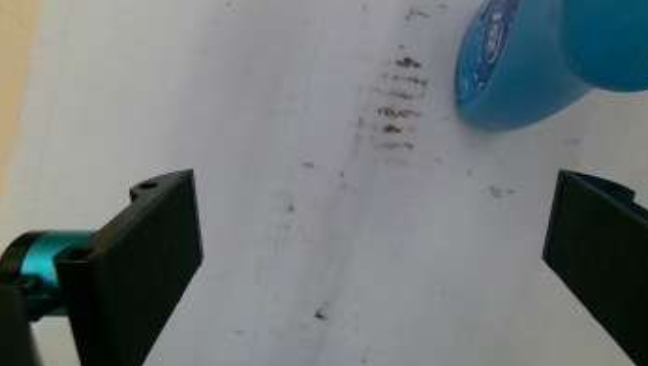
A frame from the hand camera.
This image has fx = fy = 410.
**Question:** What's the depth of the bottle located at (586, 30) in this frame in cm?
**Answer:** The bottle located at (586, 30) sits about 11.6cm away.

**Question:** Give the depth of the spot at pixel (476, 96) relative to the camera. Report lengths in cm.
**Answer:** I'd estimate 22.3cm.

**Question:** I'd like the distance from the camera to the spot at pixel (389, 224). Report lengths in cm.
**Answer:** Somewhere near 27.5cm.

